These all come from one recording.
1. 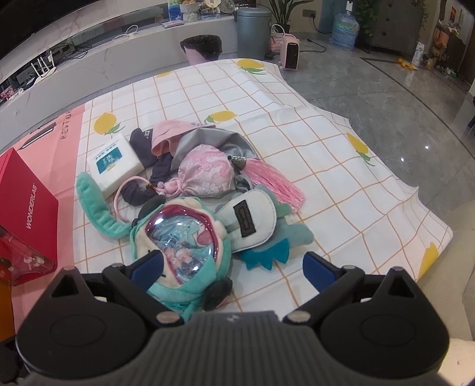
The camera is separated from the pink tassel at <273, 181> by 235 millimeters.
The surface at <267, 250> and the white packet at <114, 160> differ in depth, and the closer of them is the surface at <267, 250>.
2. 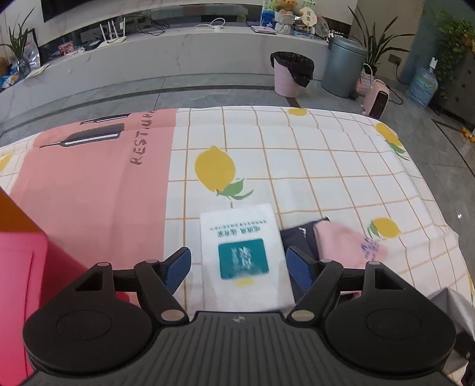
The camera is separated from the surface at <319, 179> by 259 millimeters.
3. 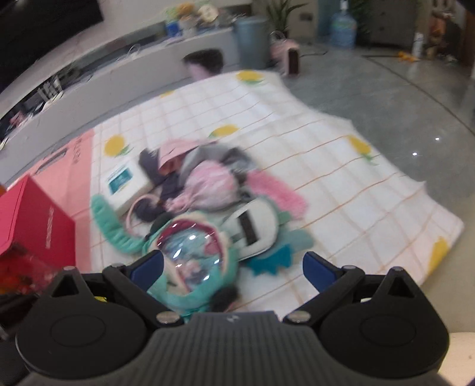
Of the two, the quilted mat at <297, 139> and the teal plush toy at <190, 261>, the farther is the quilted mat.
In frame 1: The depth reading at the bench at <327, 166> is 268 millimeters.
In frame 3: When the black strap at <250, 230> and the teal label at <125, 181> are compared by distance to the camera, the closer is the black strap.
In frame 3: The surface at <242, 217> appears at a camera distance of 220 millimeters.
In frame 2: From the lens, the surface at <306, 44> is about 1133 millimeters away.
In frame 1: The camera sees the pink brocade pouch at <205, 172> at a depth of 224 millimeters.
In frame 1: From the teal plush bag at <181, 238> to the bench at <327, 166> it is 197 millimeters.
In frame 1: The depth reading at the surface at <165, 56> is 1271 millimeters.
